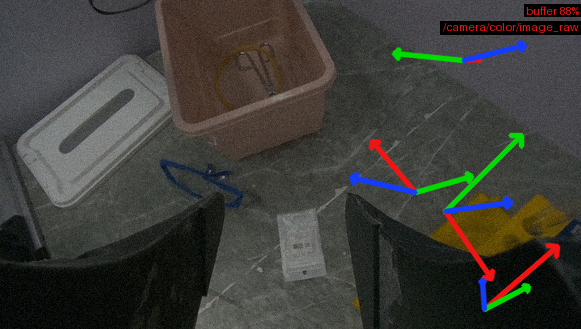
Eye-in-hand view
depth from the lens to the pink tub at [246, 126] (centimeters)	39.7
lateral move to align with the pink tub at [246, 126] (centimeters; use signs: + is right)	-6.0
